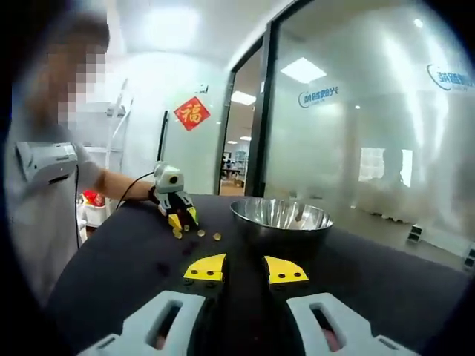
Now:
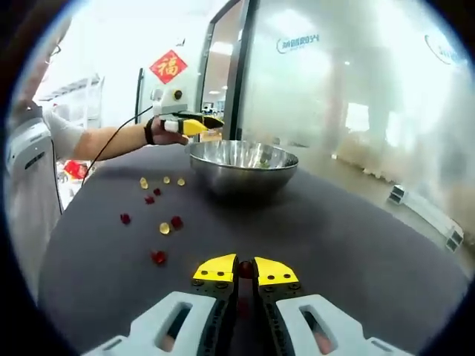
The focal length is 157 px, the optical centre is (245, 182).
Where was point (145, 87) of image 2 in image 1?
[169, 130]
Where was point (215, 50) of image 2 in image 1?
[236, 100]
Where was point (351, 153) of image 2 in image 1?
[370, 202]
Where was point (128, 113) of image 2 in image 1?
[151, 155]
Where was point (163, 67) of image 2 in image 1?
[187, 114]
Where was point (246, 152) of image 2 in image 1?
[282, 211]
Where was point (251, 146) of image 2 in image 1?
[287, 205]
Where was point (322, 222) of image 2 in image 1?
[350, 269]
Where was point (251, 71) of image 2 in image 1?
[274, 125]
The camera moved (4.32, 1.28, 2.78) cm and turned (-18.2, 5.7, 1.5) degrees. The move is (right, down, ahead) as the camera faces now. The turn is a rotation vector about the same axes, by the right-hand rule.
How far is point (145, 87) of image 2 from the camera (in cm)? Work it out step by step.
Match in image 1: (169, 130)
Lens distortion: too large to triangulate
Depth ≈ 127.0 cm
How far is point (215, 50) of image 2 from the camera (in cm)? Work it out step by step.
Match in image 1: (236, 100)
Lens distortion: too large to triangulate
Depth ≈ 142.9 cm
